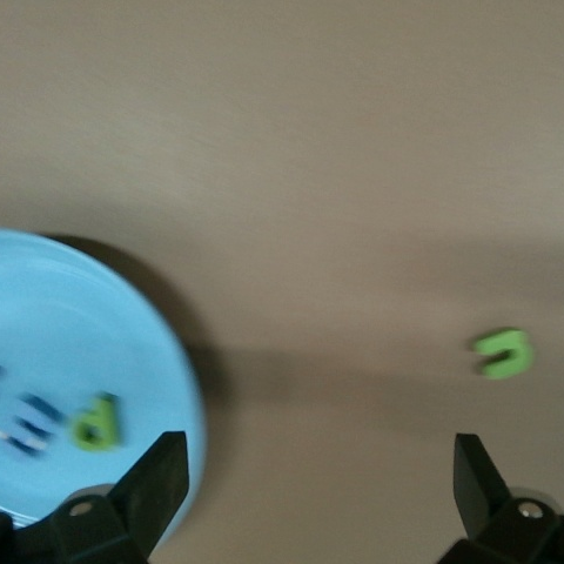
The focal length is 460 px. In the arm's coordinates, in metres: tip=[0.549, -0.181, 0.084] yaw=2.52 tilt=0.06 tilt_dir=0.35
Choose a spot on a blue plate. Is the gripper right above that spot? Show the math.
Blue plate: pixel (80, 373)
Going straight down, the gripper lands at: (336, 376)
Gap right in the image ≈ -0.145 m
Gap up in the image ≈ 0.003 m
Image right, in the arm's axes = (cos(yaw), sin(yaw)) = (cos(2.52), sin(2.52)) = (-0.813, 0.582)
Image up, in the arm's axes = (-sin(yaw), cos(yaw)) = (-0.582, -0.813)
Move = gap right × image right + gap up × image up = -0.145 × (-0.813, 0.582) + 0.003 × (-0.582, -0.813) = (0.116, -0.087) m
New position = tip + move = (0.549, -0.181) + (0.116, -0.087) = (0.665, -0.268) m
Length of the move = √(0.116² + (-0.087)²) = 0.145 m
Lined up (within 0.02 m)? 0.145 ≥ 0.02, so no
